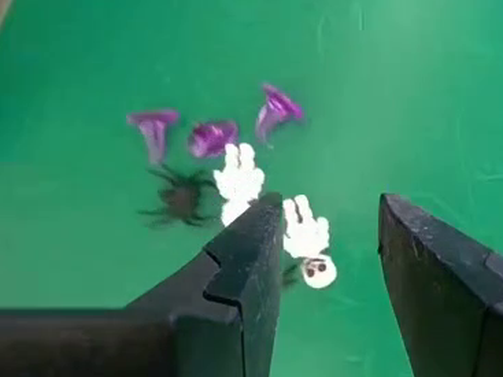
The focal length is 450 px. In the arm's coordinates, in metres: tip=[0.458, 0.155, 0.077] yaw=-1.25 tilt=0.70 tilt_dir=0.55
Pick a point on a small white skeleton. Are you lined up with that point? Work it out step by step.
Small white skeleton: pixel (304, 236)
Spot straight below the gripper: (358, 245)
Error right in the image ≈ -0.021 m
Error up in the image ≈ 0.004 m
Image right, in the arm's axes = (cos(yaw), sin(yaw)) = (cos(-1.25), sin(-1.25)) = (0.315, -0.949)
Image up, in the arm's axes = (-sin(yaw), cos(yaw)) = (0.949, 0.315)
Move = error right · image right + error up · image up = -0.021 · (0.315, -0.949) + 0.004 · (0.949, 0.315) = (-0.003, 0.021) m
Target = tip + move = (0.458, 0.155) + (-0.003, 0.021) = (0.455, 0.176) m
Length of the move = √((-0.003)² + 0.021²) = 0.021 m
Lined up (within 0.02 m)? 0.021 ≥ 0.02, so no
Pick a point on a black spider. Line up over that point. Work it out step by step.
Black spider: pixel (181, 192)
Spot straight below the gripper: (358, 245)
Error right in the image ≈ -0.074 m
Error up in the image ≈ 0.022 m
Image right, in the arm's axes = (cos(yaw), sin(yaw)) = (cos(-1.25), sin(-1.25)) = (0.315, -0.949)
Image up, in the arm's axes = (-sin(yaw), cos(yaw)) = (0.949, 0.315)
Move = error right · image right + error up · image up = -0.074 · (0.315, -0.949) + 0.022 · (0.949, 0.315) = (-0.002, 0.077) m
Target = tip + move = (0.458, 0.155) + (-0.002, 0.077) = (0.456, 0.232) m
Length of the move = √((-0.002)² + 0.077²) = 0.077 m
Already lined up (within 0.02 m)? 0.077 ≥ 0.02, so no
